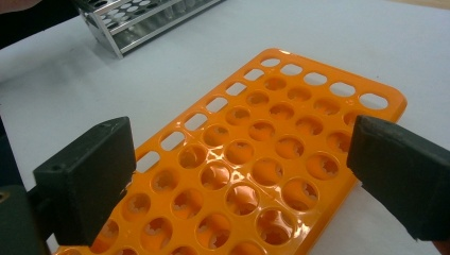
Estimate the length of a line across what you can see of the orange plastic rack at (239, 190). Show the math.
Real size ≈ 12.1 cm
Edge pixels: (168, 125), (315, 240)
Apparent size = √((315 − 168)² + (240 − 125)²) = 187 px
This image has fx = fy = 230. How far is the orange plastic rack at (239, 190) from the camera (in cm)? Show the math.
Distance = focal length × real size ÷ apparent size = 230 × 12.1 ÷ 187 = 14.9 cm
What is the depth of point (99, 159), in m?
0.07
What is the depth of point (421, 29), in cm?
27.9
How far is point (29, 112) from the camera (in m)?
0.30
